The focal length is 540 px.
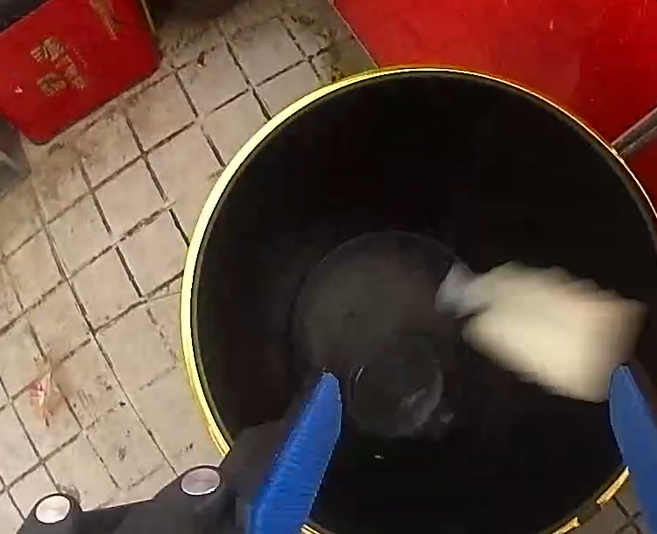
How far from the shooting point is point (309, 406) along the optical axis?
0.104 metres

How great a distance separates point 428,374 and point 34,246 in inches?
26.12

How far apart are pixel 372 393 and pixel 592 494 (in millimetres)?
210

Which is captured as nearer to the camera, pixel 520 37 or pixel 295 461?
pixel 295 461

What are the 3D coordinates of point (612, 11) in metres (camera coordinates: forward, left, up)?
(0.259, -0.161, 0.154)

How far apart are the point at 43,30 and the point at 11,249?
0.351 metres

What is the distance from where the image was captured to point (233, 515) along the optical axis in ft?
0.255

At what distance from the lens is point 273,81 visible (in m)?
0.805

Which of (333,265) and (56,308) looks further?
(56,308)

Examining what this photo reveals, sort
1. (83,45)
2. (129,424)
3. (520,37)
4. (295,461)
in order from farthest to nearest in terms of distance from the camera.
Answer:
(129,424)
(83,45)
(520,37)
(295,461)

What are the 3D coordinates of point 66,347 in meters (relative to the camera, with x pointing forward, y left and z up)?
(0.738, 0.404, -0.121)

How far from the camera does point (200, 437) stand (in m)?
0.717

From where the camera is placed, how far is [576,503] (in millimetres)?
227

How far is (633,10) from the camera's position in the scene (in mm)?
242

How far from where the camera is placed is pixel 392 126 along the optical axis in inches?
12.08

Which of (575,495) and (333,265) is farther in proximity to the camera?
(333,265)

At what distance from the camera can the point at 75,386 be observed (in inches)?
28.65

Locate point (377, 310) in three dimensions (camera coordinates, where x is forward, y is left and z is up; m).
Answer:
(0.424, -0.038, -0.034)

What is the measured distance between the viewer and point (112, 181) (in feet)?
2.560

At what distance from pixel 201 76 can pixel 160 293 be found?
0.341 metres

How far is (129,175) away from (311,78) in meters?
0.320

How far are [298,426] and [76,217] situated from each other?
78.6cm

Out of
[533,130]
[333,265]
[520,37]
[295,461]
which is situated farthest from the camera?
[333,265]
